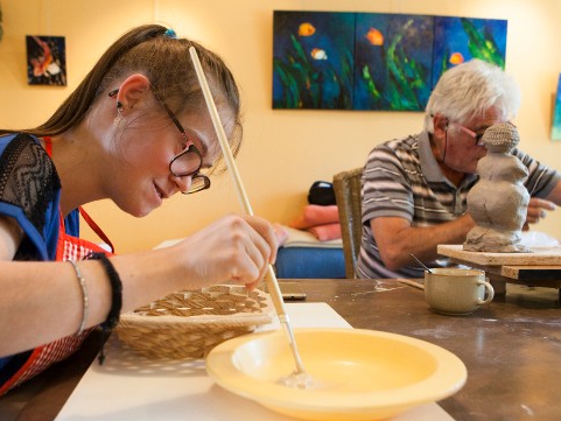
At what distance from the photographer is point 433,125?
209 cm

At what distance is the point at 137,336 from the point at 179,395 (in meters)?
0.15

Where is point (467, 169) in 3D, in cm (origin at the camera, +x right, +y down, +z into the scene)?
(67, -15, 206)

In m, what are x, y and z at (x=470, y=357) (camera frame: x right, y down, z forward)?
(0.29, 0.22, 0.87)

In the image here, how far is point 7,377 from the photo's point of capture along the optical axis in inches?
29.1

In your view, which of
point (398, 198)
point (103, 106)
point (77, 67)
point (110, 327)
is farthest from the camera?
point (77, 67)

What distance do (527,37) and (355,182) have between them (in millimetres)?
2857

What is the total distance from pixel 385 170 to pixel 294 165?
227 centimetres

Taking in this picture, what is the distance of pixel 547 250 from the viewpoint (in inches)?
57.7

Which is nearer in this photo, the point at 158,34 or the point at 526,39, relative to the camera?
the point at 158,34

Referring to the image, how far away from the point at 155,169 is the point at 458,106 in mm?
1365

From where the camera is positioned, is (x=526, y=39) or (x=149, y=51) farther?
(x=526, y=39)

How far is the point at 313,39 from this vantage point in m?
4.10

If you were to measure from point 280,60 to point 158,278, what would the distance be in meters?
3.63

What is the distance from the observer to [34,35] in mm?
3991

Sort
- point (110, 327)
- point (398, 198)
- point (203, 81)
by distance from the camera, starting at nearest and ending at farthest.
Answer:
point (110, 327) → point (203, 81) → point (398, 198)

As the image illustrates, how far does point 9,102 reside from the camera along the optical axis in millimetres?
4010

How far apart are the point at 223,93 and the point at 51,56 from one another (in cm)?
345

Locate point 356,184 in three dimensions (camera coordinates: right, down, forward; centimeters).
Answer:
(32, -11, 238)

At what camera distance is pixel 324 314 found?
3.75 ft

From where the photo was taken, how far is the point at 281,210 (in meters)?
4.27

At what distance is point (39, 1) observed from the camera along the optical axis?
3.99 meters
